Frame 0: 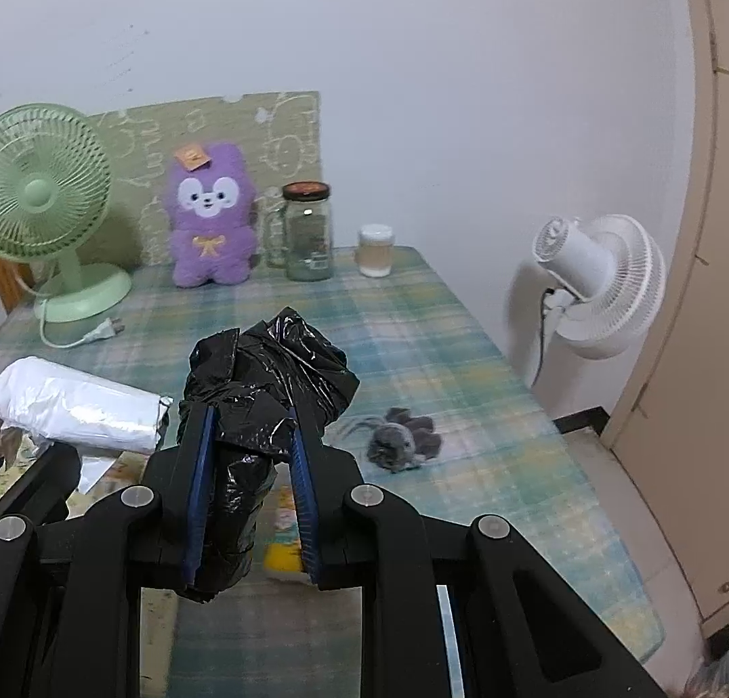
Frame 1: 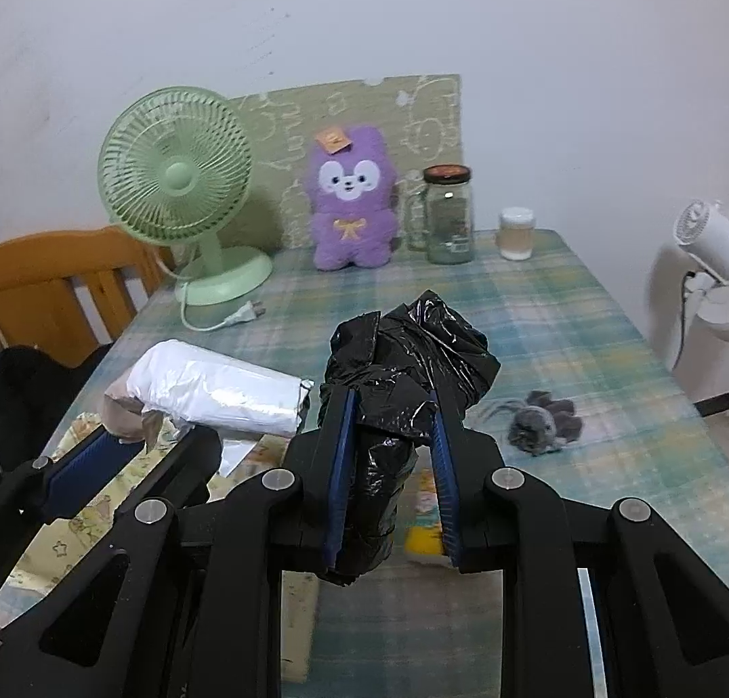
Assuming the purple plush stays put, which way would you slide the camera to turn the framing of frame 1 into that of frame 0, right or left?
right
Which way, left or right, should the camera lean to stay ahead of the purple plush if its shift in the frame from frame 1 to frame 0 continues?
left
